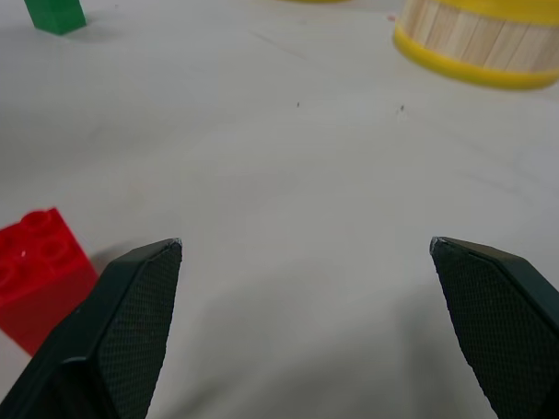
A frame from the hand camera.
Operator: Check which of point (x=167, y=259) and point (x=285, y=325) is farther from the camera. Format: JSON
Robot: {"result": "point (x=285, y=325)"}
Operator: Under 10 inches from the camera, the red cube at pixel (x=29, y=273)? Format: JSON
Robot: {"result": true}
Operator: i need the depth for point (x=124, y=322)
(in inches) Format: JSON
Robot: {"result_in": 2.5}
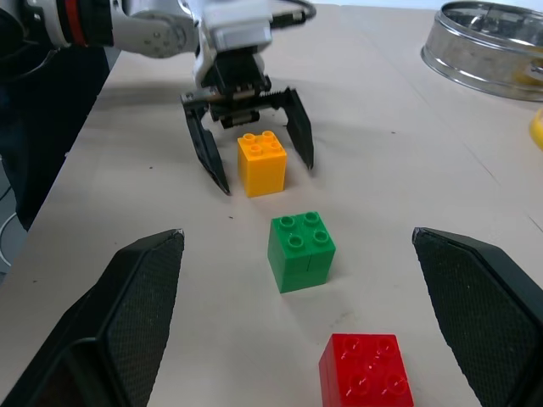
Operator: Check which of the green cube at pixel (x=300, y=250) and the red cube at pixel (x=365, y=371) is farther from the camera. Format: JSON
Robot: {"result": "green cube"}
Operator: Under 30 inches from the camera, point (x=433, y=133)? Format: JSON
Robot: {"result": true}
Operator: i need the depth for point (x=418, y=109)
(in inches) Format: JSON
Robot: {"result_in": 15.2}
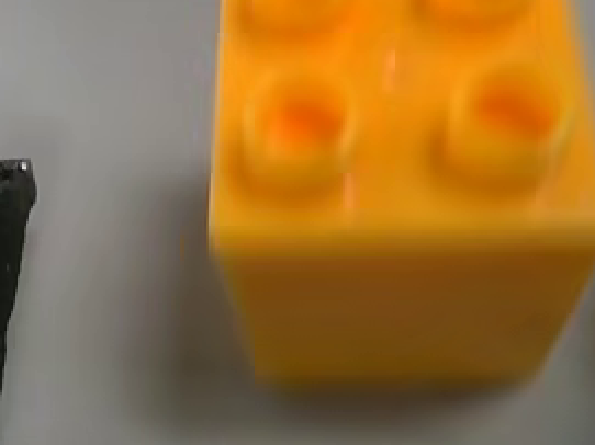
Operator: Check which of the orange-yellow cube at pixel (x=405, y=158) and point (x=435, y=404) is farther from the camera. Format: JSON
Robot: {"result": "point (x=435, y=404)"}
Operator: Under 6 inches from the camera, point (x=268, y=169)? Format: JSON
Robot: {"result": true}
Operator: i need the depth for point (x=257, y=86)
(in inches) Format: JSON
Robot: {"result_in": 3.0}
